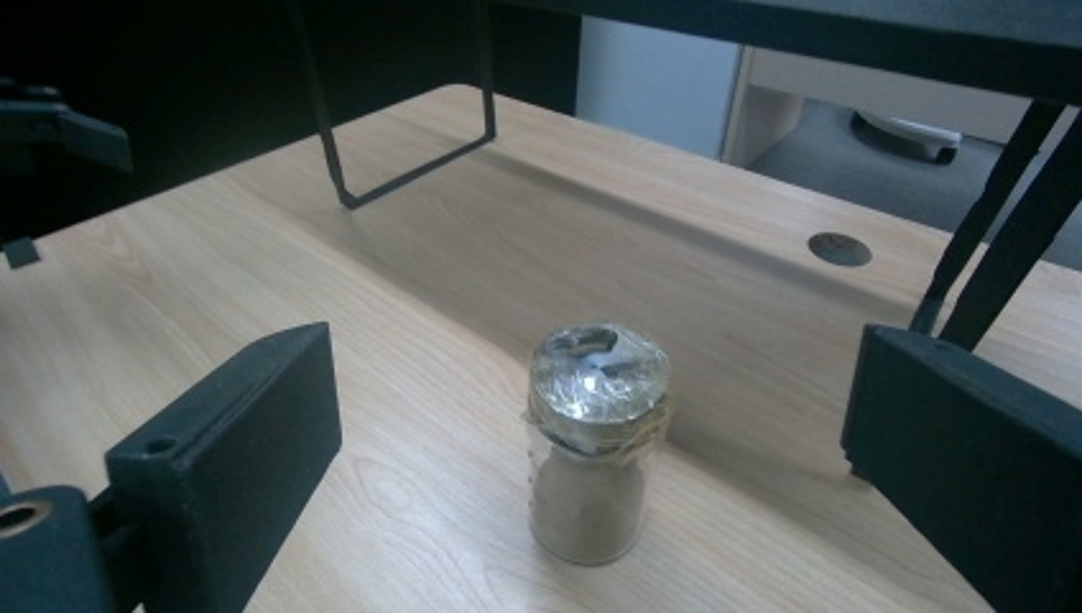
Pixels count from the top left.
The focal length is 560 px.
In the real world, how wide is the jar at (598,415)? 6.3 centimeters
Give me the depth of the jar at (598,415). 26.0 centimeters
